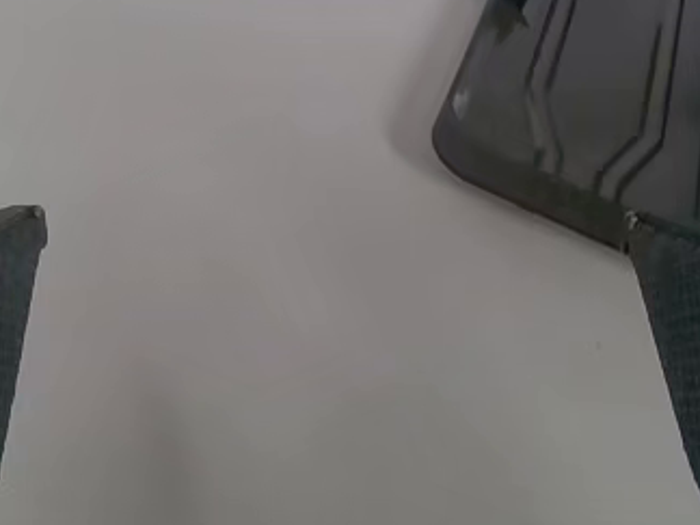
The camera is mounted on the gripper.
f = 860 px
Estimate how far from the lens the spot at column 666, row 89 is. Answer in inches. 10
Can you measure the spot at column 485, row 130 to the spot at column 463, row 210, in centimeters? 2
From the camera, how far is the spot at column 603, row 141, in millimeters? 233
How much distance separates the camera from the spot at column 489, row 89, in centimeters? 23
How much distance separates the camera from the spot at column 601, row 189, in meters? 0.22
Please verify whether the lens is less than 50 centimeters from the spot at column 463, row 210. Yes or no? yes
